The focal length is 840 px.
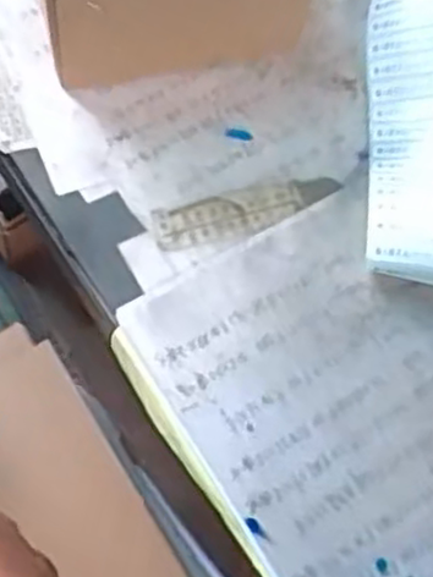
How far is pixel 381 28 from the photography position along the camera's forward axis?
47.7 centimetres

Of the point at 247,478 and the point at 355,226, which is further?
the point at 355,226

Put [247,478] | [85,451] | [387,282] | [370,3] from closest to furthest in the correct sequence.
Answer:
[247,478]
[387,282]
[370,3]
[85,451]

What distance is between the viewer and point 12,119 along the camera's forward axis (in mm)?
453

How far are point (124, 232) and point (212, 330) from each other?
71 mm

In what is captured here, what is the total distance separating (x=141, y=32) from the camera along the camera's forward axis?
430 mm

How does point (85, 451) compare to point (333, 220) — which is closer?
point (333, 220)

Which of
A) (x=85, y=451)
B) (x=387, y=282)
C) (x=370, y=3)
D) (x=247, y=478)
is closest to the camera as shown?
(x=247, y=478)

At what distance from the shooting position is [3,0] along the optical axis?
0.485 m

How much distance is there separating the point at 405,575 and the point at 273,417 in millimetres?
89

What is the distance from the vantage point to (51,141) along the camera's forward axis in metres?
0.455

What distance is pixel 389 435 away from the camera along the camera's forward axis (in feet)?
1.362

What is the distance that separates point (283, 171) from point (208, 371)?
0.121 metres

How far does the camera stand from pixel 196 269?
43.6 centimetres

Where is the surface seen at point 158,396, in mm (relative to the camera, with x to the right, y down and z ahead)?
(-28, 51, 411)

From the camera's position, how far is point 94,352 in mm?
863

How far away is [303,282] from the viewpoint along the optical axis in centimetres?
43.9

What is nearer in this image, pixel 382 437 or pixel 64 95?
pixel 382 437

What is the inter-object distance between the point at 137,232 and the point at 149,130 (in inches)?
2.51

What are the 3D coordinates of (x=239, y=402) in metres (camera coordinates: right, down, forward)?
(0.010, 0.054, 0.413)

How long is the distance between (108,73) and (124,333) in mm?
148

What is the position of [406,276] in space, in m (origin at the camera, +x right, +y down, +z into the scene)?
(0.095, -0.007, 0.428)

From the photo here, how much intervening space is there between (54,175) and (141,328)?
0.328ft
